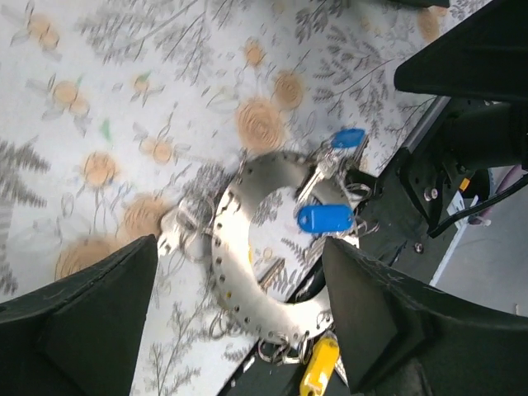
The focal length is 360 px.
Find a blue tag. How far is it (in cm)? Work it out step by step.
Position in the image: (347, 139)
Endpoints: (332, 138), (363, 138)
Apparent size = 363 - 332 = 31 px
Actual size ≈ 2.5 cm
Depth = focal length * actual size / apparent size = 360 * 2.5 / 31 = 29.0 cm
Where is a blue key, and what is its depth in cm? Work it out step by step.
Position in the image: (322, 219)
Endpoints: (325, 205), (325, 233)
Apparent size = 233 - 205 = 28 px
Actual size ≈ 2.2 cm
Depth = focal length * actual size / apparent size = 360 * 2.2 / 28 = 28.3 cm
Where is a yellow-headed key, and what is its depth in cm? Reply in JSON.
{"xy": [325, 350], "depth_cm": 27.0}
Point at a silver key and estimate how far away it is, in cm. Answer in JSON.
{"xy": [327, 165], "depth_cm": 28.5}
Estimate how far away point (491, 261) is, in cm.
42.6
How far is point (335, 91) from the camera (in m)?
0.300
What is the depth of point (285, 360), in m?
0.255
